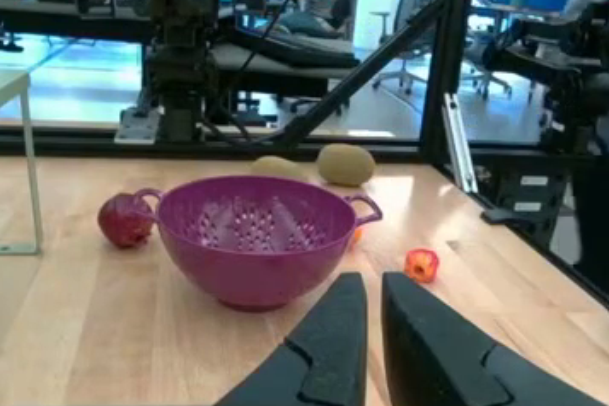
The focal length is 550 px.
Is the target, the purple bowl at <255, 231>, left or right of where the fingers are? left
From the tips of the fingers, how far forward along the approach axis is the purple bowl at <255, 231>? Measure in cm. 33.2
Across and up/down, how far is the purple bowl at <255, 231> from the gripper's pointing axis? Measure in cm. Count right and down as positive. (-6.5, 13.3)
